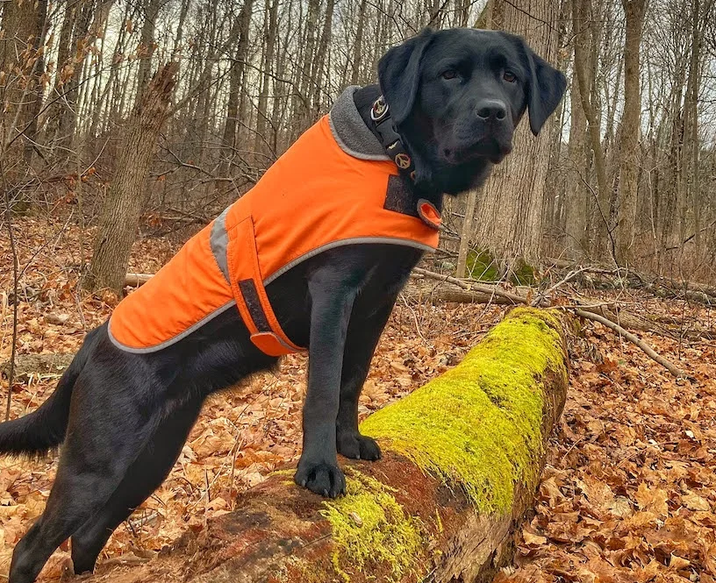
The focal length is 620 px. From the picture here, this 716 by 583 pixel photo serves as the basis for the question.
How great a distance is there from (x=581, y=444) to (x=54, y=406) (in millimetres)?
3803

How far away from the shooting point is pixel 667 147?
88.7 feet

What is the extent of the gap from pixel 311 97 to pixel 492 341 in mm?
17841

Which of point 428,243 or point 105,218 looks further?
point 105,218

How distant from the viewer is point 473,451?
2.85 metres

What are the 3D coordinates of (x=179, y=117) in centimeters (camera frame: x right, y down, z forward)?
(-462, -449, 1584)

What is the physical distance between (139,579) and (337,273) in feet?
3.76

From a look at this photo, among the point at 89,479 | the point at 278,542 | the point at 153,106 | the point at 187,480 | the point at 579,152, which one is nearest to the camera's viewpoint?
the point at 278,542

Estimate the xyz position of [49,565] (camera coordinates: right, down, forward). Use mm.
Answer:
(-1532, 1358, 3057)

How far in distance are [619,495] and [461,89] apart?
289 centimetres

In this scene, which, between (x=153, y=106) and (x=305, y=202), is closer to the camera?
(x=305, y=202)

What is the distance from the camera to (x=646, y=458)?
15.3 feet

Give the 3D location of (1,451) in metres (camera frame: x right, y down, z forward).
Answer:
(-1.47, 0.66, 2.52)

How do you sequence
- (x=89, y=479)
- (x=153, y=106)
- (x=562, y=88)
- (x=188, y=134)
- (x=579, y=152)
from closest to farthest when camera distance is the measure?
(x=89, y=479) → (x=562, y=88) → (x=153, y=106) → (x=188, y=134) → (x=579, y=152)

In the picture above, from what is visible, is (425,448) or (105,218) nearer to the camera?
(425,448)

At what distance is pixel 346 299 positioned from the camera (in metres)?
2.26

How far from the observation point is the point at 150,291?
8.14 ft

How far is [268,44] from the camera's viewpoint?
1928cm

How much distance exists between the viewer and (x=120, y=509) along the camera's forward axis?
102 inches

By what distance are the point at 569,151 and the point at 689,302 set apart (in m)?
13.3

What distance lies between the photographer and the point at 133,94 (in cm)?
2345

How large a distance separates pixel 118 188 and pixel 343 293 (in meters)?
6.33

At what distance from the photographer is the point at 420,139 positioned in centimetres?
248
